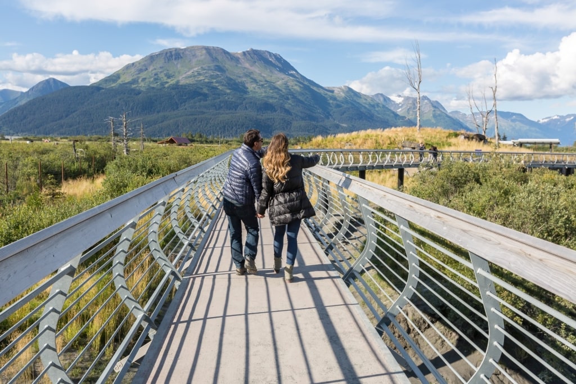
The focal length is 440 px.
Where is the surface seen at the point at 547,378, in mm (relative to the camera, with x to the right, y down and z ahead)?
(4526, 3253, 7707)

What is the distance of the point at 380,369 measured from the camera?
293 centimetres

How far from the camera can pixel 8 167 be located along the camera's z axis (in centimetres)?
2169

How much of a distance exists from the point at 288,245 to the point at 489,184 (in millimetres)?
11636

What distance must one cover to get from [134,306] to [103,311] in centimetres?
235

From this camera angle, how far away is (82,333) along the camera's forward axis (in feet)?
16.6

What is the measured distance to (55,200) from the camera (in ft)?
54.7

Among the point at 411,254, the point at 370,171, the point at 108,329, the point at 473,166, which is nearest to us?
the point at 411,254

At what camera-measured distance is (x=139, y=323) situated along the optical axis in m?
3.33

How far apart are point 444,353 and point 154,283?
523 cm

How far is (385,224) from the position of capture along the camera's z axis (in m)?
12.7

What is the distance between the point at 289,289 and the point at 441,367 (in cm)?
421

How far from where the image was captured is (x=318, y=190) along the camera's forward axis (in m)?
8.14

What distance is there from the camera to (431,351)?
7.76 meters

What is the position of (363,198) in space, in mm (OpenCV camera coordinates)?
(727, 65, 4238)

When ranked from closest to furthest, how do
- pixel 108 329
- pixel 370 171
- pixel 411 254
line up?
pixel 411 254, pixel 108 329, pixel 370 171

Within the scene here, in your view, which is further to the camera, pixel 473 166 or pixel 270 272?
pixel 473 166

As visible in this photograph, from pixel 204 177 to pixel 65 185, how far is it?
1534 cm

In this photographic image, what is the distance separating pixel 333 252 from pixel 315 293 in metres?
1.46

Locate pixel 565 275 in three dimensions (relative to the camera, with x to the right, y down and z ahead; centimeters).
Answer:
(94, 28, 150)

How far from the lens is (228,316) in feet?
12.4

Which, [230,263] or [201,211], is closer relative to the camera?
[230,263]

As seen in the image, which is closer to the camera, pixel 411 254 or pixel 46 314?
pixel 46 314
